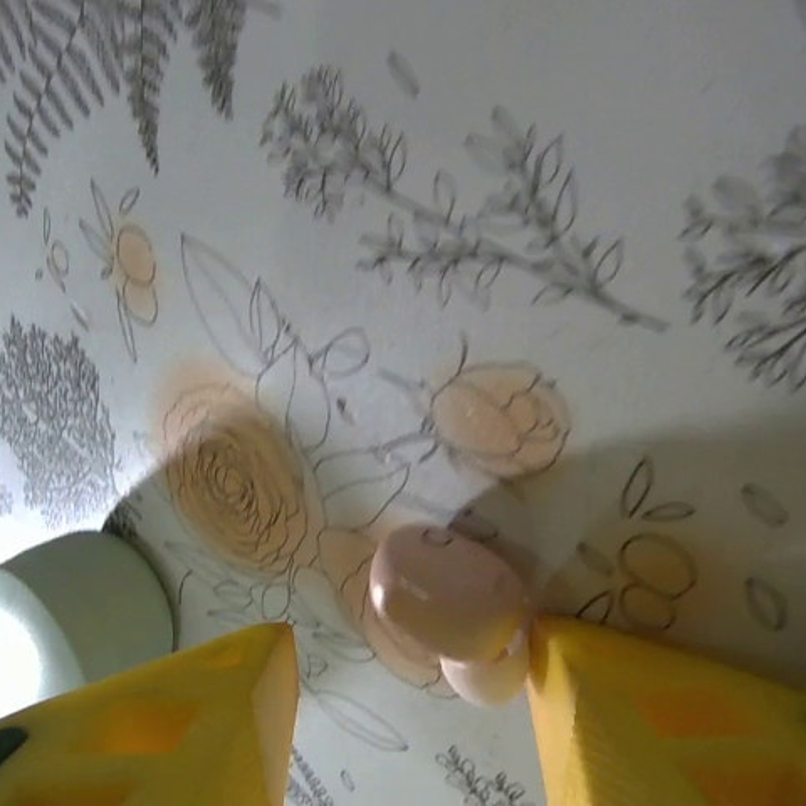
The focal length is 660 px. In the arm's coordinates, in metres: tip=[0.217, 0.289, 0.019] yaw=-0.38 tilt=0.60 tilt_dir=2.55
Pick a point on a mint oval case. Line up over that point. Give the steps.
Mint oval case: pixel (74, 613)
Where the gripper would land: (414, 652)
Offset right in the picture ~ -0.073 m
Offset up in the picture ~ -0.015 m, after correcting for the viewing angle (in raw pixels, the point is above the landing spot)
Picture right, in the arm's axes = (cos(yaw), sin(yaw)) = (cos(-0.38), sin(-0.38)) = (0.929, -0.371)
Picture up, in the arm's axes = (-sin(yaw), cos(yaw)) = (0.371, 0.929)
Move = offset right * picture right + offset up * picture up = -0.073 * (0.929, -0.371) + (-0.015) * (0.371, 0.929) = (-0.073, 0.013) m
Goal = tip + move = (0.217, 0.289) + (-0.073, 0.013) = (0.144, 0.302) m
Distance to move = sqrt((-0.073)**2 + 0.013**2) = 0.074 m
Lined up before the move (within 0.02 m)? 0.074 >= 0.02, so no
